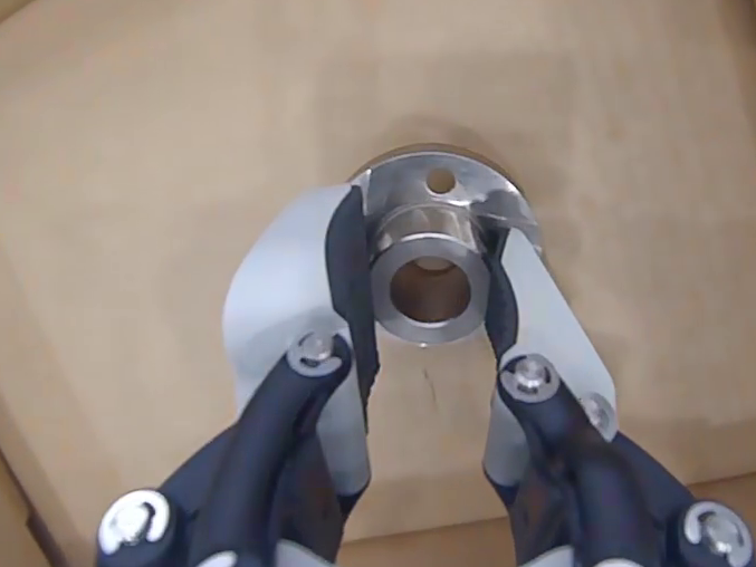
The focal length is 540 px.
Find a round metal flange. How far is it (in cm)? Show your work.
Position in the image: (438, 211)
Opposite edges: (436, 146), (467, 335)
Size in the image = √((467 − 436)² + (335 − 146)²) = 192 px
Real size ≈ 4.8 cm
Distance = focal length × real size ÷ size in the image = 540 × 4.8 ÷ 192 = 13.5 cm
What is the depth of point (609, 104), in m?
0.133
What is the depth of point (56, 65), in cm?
16.4
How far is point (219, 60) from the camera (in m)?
0.153
